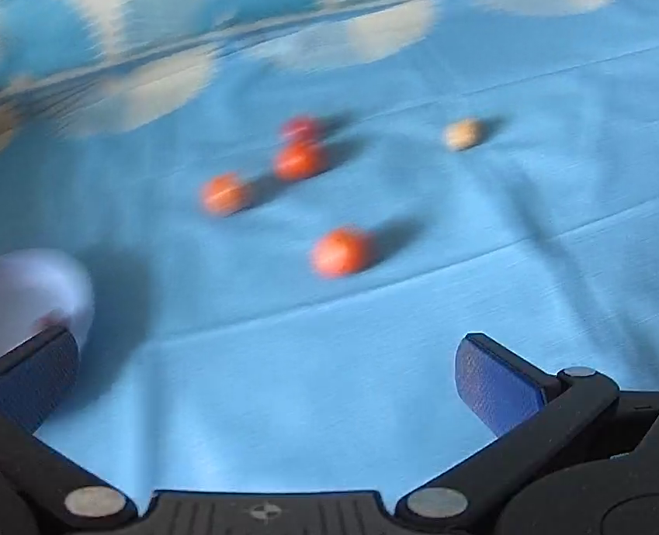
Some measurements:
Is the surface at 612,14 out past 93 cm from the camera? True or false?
false

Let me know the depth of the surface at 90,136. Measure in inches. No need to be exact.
The camera is 26 in from the surface at 90,136.

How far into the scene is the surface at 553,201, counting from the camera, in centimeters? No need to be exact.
It's about 46 cm away.

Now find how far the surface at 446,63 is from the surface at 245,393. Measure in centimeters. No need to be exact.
They're about 44 cm apart.

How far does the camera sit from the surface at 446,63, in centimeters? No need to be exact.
62 cm from the camera.

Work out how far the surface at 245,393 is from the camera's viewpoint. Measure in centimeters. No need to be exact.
Somewhere near 39 cm.

